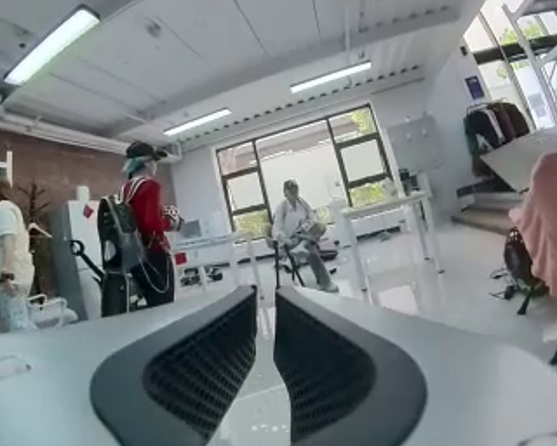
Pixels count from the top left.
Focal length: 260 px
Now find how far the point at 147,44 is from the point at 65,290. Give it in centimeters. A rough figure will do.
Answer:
Approximately 309 centimeters.
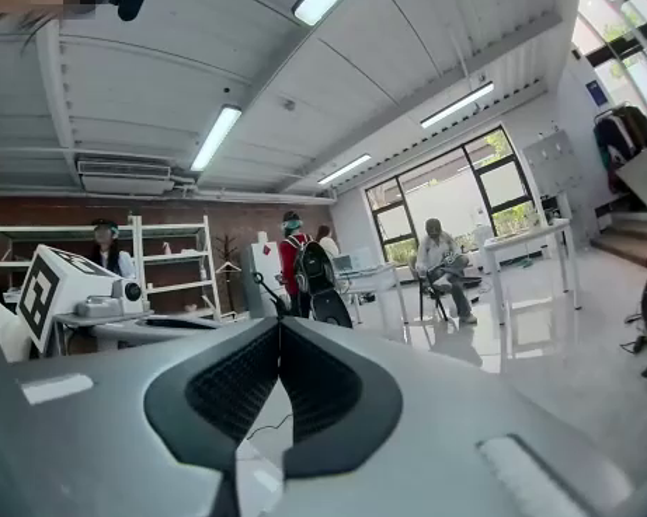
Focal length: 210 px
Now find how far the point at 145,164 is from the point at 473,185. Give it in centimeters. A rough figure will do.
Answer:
Approximately 587 centimeters.
